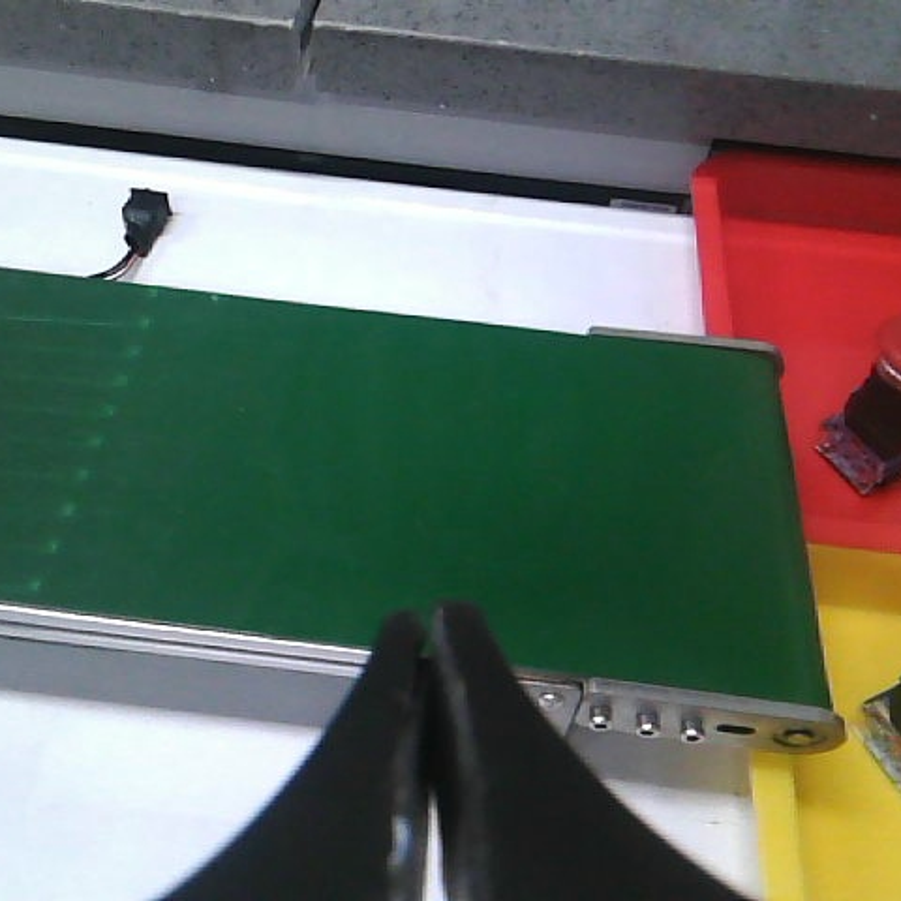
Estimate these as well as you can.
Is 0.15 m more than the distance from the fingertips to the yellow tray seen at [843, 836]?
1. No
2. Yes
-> 1. No
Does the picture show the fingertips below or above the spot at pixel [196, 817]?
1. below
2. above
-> 2. above
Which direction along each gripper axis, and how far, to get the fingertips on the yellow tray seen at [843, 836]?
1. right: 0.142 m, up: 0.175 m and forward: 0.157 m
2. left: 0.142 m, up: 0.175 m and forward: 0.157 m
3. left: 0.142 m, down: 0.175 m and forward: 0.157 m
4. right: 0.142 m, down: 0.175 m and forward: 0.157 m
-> 4. right: 0.142 m, down: 0.175 m and forward: 0.157 m
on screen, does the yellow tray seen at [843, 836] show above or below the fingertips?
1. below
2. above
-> 1. below
